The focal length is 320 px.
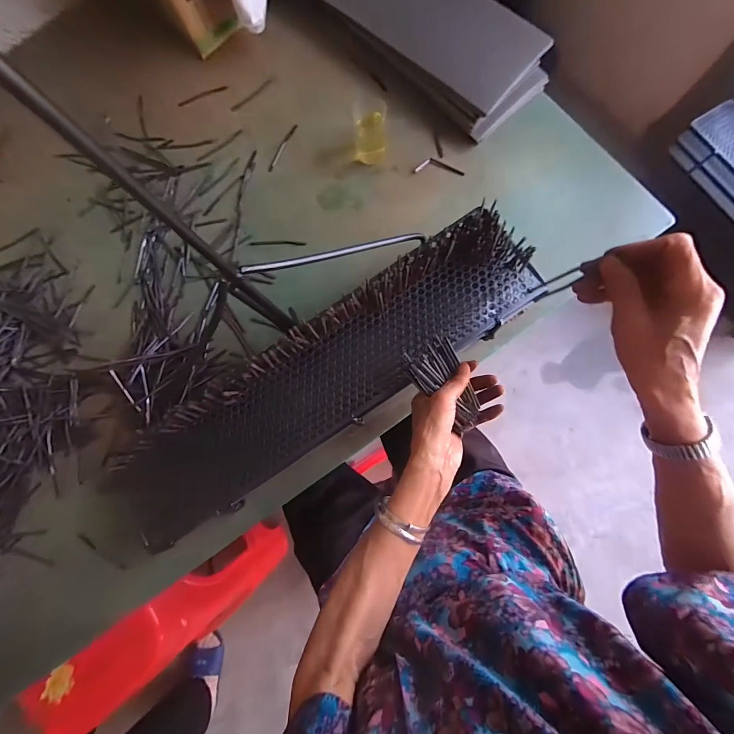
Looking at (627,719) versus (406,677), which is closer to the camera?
(627,719)

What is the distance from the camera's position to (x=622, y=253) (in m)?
0.277

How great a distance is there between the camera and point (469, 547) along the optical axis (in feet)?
1.274

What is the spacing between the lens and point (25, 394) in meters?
0.510

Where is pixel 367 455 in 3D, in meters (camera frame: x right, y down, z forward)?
(0.001, 0.307, 1.106)

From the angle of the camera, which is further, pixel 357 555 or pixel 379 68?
pixel 379 68

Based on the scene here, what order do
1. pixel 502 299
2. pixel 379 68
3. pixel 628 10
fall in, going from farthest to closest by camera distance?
pixel 628 10 > pixel 379 68 > pixel 502 299

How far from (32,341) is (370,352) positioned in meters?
0.580

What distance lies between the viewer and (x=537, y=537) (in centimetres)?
41.1

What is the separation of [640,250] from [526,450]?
858 millimetres

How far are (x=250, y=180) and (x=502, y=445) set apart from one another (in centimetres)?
98.4

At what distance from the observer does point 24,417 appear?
0.512 metres

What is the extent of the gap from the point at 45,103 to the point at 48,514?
657 mm

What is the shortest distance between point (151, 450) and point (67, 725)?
0.607m

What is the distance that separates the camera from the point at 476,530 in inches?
16.13

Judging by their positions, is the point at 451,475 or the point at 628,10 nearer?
the point at 451,475

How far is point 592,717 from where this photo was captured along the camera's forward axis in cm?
18.7

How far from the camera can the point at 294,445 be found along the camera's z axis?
0.410 m

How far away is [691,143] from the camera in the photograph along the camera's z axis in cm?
80.7

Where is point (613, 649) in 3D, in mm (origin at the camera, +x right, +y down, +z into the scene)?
(181, 208, 235)

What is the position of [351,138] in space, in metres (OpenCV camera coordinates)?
(-0.027, -0.386, 0.540)

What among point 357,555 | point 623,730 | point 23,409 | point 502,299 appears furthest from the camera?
point 23,409

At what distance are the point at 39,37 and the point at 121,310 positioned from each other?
634 mm
